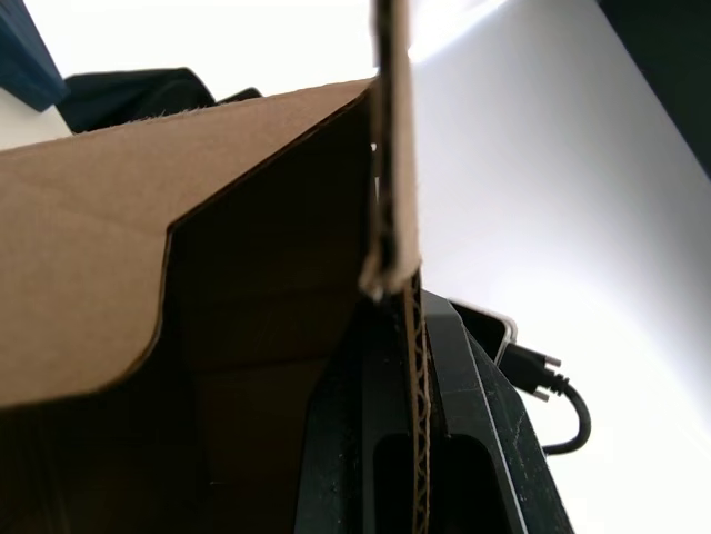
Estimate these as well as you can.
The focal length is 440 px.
(1) Give me the depth of pixel [390, 357]. No need to be exact.
Solution: 0.07 metres
(2) dist pixel [311, 409] to pixel [473, 437]? No need to be exact.
Solution: 0.02 metres
(3) Pixel [331, 108] and pixel [376, 405]: distance? No need to be exact.
Solution: 0.04 metres
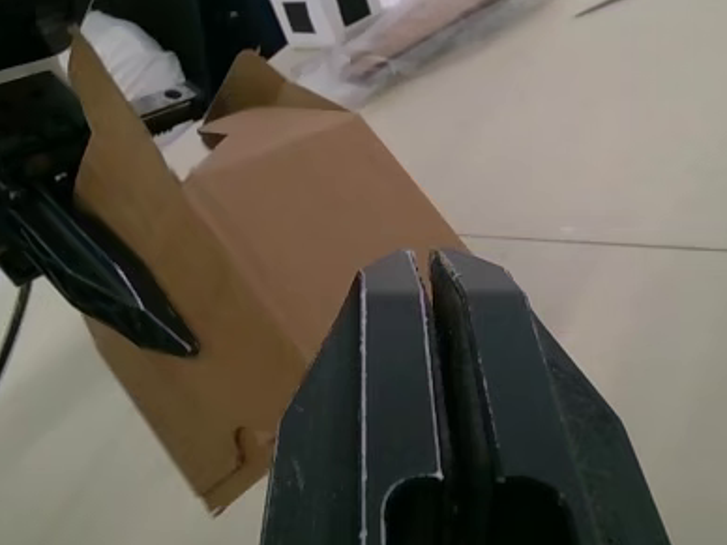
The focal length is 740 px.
(4) Give me the depth of pixel [486, 506]. No need to be exact.
Solution: 0.06 metres
(5) dist pixel [225, 476] to pixel [135, 229]? No need to be exact.
Solution: 0.07 metres
(6) Pixel [263, 278] and pixel [373, 298]: distance? No need to be exact.
Solution: 0.10 metres
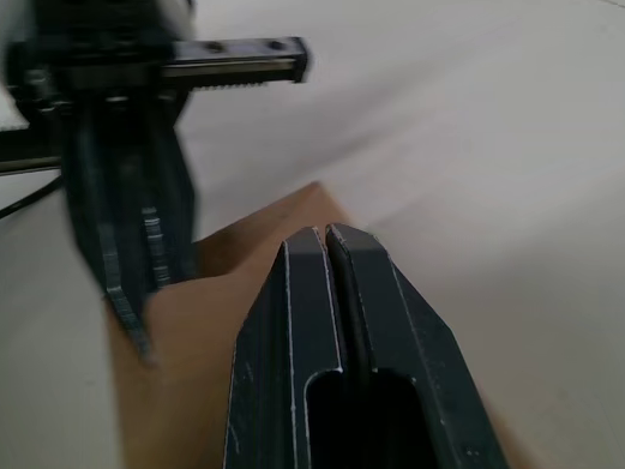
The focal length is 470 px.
(7) Give me the depth of pixel [287, 286]. No need to be exact.
Solution: 0.07 metres
(8) dist pixel [287, 286] to pixel [84, 160]? No need to be exact.
Solution: 0.07 metres
(9) Pixel [283, 161] and pixel [200, 324]: distance? No need to be exact.
Solution: 0.13 metres
